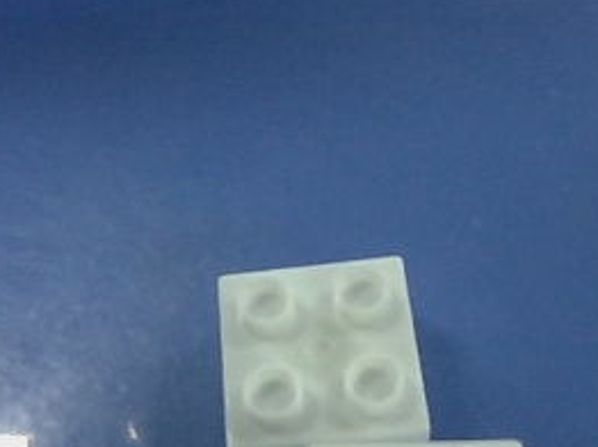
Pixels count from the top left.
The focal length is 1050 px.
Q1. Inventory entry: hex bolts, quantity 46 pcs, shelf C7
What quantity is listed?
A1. 46 pcs

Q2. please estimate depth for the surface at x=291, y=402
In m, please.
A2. approx. 0.165 metres

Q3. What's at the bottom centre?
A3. A whitish four-stud toy brick

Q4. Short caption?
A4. Pale toy brick against blue

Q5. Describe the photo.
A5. A slightly blurry view shows a pale, four-studded toy brick near the bottom edge, against a plain, shiny blue surface.

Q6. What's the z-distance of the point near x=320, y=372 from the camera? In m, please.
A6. approx. 0.171 metres

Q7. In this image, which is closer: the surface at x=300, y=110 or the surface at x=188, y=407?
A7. the surface at x=188, y=407

